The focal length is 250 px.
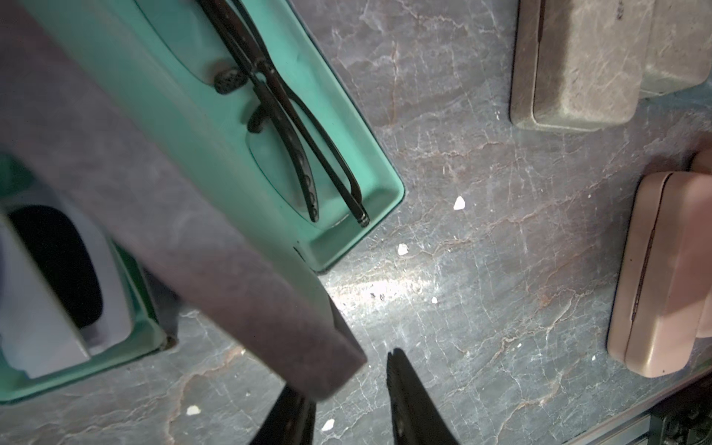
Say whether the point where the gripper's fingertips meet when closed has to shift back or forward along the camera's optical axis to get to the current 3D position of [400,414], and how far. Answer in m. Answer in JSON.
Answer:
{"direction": "back", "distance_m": 0.022}

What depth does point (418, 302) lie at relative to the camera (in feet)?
0.550

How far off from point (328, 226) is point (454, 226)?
0.281 ft

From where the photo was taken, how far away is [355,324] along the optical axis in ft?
0.512

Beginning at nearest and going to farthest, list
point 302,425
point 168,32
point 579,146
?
point 302,425, point 168,32, point 579,146

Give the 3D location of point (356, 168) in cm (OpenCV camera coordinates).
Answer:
(0.2, -2.7, 13.8)

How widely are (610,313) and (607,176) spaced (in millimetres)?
123

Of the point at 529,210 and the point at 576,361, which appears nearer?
the point at 529,210

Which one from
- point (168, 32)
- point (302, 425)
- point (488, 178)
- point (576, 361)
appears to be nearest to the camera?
point (302, 425)

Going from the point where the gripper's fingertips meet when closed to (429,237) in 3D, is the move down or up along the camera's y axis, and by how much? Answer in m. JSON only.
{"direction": "up", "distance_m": 0.041}

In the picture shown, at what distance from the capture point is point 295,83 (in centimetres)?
12.5

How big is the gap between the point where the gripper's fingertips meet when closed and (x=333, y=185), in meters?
0.081

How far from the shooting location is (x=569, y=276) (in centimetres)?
20.9

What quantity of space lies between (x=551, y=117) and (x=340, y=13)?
0.130 meters

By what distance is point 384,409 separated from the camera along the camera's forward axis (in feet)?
0.565

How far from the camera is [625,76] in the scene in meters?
0.146

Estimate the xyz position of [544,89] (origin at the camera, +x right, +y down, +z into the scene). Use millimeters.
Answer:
(110, -70, 143)

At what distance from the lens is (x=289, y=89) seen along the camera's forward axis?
122 mm

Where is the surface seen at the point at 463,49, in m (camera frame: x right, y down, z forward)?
(0.067, -0.097, 0.150)

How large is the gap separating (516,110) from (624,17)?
2.54 inches

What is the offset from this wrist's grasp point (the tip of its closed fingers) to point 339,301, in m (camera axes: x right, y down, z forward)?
(-0.008, -0.005, 0.055)

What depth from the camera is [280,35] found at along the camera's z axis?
0.393 feet

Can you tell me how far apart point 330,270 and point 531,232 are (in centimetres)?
15.6

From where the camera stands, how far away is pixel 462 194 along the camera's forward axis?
0.165 metres

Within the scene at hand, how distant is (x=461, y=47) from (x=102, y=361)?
0.234 m

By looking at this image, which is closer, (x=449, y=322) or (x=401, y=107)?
(x=401, y=107)

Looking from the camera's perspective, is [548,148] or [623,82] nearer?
[623,82]
